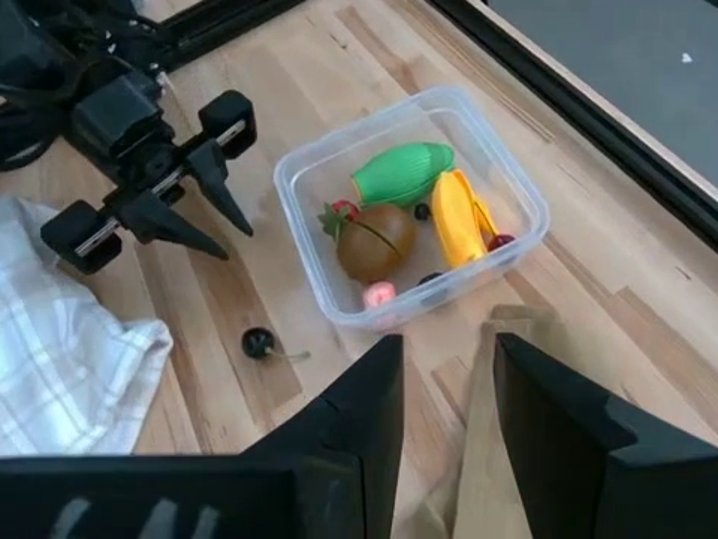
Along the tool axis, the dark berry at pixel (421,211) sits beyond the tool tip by three hundred five millimetres.
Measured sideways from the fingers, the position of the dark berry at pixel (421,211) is one millimetre to the left.
